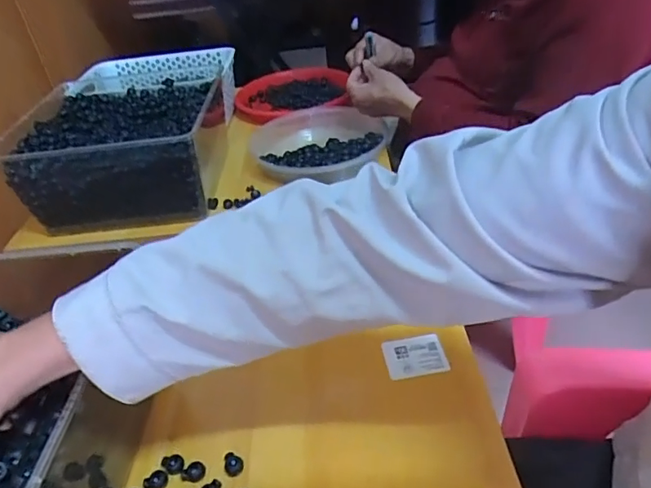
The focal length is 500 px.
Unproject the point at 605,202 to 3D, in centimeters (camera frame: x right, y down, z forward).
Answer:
(12.7, -1.9, 22.9)

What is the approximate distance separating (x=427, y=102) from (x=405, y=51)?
20.0cm

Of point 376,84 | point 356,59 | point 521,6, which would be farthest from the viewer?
point 356,59

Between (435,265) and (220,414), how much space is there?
0.958ft

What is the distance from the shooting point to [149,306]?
12.06 inches

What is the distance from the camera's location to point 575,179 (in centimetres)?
23.3

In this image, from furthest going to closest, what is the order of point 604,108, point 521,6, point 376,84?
point 376,84 > point 521,6 > point 604,108

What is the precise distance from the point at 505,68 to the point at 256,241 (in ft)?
1.972

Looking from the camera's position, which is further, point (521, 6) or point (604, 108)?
point (521, 6)

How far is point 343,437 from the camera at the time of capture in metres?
0.435

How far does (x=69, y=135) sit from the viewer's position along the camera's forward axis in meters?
0.796

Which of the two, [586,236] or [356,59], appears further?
[356,59]

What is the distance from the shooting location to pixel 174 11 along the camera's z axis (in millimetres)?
1788

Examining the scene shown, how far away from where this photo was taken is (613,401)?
0.459 metres

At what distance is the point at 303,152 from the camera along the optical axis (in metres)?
0.859

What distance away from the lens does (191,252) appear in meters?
0.307

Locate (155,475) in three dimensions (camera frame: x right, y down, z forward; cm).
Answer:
(-14.4, 19.5, 42.6)

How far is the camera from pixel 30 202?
0.722 metres

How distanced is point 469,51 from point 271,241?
67.4cm

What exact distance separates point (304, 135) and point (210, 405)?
1.986 feet

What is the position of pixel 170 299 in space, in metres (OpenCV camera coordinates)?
(-0.094, 0.033, 0.306)

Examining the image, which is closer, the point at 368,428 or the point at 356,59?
the point at 368,428

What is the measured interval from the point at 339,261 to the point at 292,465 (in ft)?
0.727
